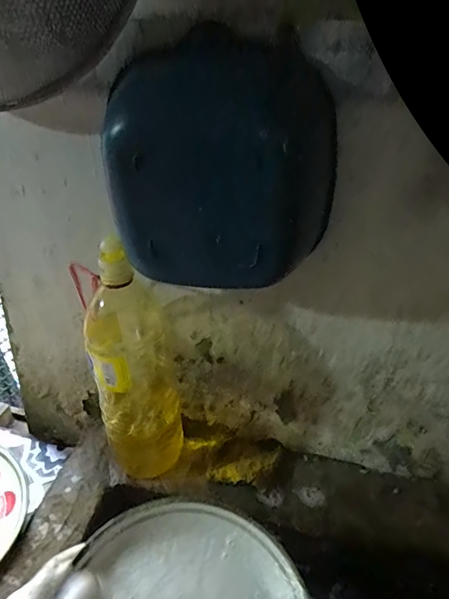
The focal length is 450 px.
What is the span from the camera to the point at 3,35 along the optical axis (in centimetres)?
33.4

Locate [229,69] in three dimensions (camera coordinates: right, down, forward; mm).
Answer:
(4, -177, 348)

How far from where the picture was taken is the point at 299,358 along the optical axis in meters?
0.532

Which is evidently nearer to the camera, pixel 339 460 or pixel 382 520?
pixel 382 520

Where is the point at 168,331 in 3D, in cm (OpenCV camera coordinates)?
(-6.7, 3.8, 53.7)

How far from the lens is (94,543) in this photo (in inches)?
15.89

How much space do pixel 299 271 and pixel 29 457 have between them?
1.501 ft

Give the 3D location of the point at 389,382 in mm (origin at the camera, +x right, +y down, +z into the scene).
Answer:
(190, 96, 521)

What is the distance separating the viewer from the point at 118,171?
1.217 feet

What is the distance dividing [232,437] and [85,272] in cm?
29.9

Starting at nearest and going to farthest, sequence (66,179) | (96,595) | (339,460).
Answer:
(96,595), (66,179), (339,460)

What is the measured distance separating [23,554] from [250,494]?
0.254 metres

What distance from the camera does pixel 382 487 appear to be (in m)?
0.563

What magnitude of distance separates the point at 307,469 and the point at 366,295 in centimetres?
25.0

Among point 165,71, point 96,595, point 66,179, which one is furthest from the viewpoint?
point 66,179

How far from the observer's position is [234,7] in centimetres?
34.4

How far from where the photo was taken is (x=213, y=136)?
35.1 centimetres

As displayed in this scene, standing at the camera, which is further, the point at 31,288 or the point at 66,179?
the point at 31,288

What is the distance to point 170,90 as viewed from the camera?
0.337 metres

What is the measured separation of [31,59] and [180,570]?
0.459 m

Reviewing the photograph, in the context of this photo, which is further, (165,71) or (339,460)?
(339,460)

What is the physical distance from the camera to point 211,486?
1.802 ft

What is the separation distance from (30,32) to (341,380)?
456mm
